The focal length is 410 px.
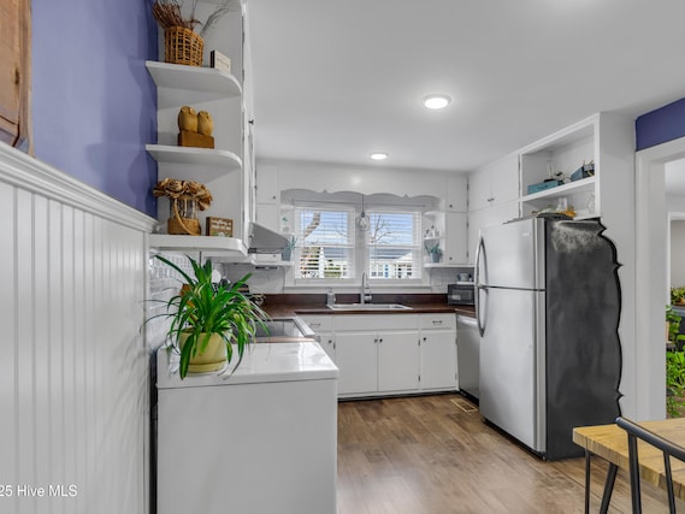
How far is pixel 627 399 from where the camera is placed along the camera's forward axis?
2774 millimetres

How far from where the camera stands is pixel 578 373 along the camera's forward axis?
269cm

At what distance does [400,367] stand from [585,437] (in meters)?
2.62

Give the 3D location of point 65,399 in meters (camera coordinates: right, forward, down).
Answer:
(-0.54, 0.80, 0.28)

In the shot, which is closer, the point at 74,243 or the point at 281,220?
the point at 74,243

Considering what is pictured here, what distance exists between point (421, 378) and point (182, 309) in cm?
292

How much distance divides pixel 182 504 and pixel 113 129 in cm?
128

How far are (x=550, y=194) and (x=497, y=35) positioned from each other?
5.78 ft

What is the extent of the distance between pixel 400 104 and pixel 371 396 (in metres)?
2.59

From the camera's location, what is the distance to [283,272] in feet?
13.9

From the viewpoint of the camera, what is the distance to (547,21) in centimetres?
174

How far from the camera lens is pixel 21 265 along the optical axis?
0.65 meters

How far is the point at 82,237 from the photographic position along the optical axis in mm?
889

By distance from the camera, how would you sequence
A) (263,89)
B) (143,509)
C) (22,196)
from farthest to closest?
(263,89)
(143,509)
(22,196)

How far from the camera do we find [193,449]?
1473mm

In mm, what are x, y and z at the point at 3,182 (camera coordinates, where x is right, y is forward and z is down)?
(-488, 598, -107)

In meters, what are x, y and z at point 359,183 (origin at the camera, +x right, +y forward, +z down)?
(0.18, 4.27, -0.77)

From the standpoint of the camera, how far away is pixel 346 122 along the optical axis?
3034 mm

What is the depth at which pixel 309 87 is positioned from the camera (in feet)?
8.08

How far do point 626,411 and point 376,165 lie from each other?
2992 mm

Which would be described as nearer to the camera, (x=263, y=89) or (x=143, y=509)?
(x=143, y=509)

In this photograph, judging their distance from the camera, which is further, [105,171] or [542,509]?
[542,509]

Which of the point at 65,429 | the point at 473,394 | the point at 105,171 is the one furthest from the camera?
the point at 473,394
